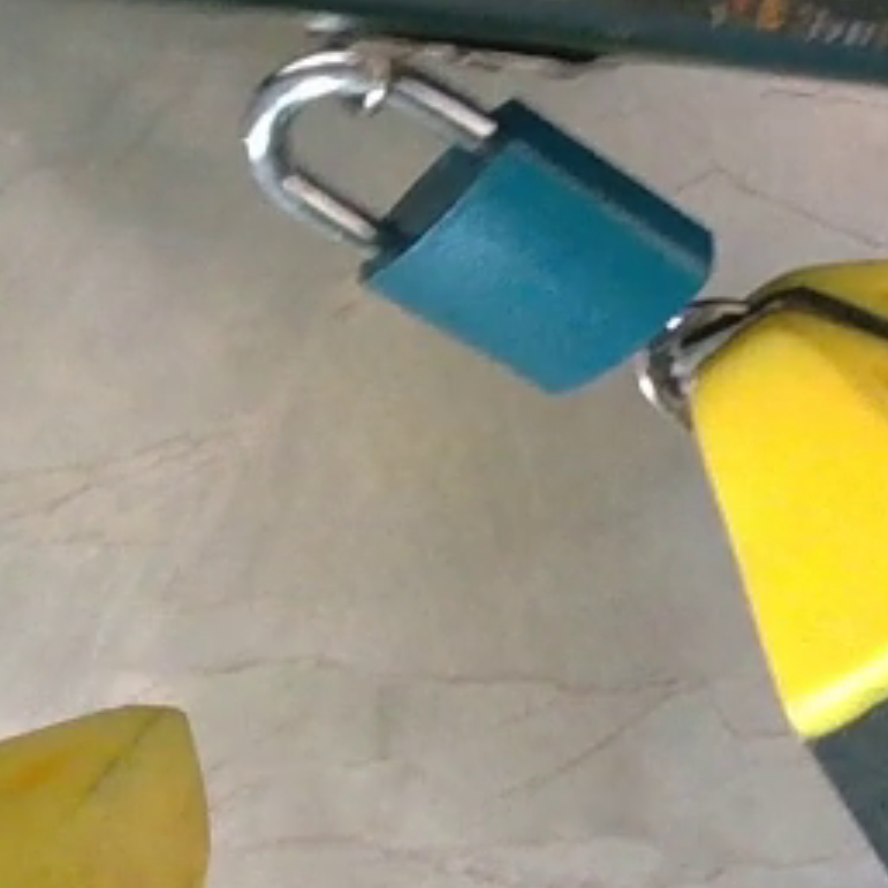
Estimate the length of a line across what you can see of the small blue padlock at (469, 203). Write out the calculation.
Actual size ≈ 2.1 cm
Opposite edges: (402, 306), (532, 110)
Size in pixels = √((532 − 402)² + (306 − 110)²) = 235 px
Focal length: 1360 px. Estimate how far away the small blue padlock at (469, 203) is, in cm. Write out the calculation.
Depth = focal length × actual size / size in pixels = 1360 × 2.1 / 235 = 12.2 cm
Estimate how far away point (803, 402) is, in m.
0.131
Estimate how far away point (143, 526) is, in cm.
15.5
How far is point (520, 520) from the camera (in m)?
0.195
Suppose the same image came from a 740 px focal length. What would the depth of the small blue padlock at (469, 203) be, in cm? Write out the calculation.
Depth = focal length × actual size / size in pixels = 740 × 2.1 / 235 = 6.6 cm
